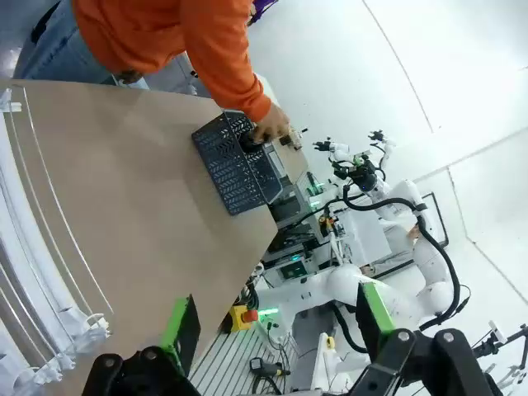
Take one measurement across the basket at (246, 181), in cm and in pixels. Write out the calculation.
Real span ≈ 28.0 cm
Opposite edges: (215, 118), (258, 205)
Apparent span = √((258 − 215)² + (205 − 118)²) = 97 px
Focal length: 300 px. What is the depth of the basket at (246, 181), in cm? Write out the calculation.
Depth = focal length × real span ÷ apparent span = 300 × 28.0 ÷ 97 = 86.6 cm
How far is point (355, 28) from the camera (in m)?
3.455
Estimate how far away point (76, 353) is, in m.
0.302
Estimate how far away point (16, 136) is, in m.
0.318
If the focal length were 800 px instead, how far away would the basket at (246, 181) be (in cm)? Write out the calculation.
Depth = focal length × real span ÷ apparent span = 800 × 28.0 ÷ 97 = 230.9 cm
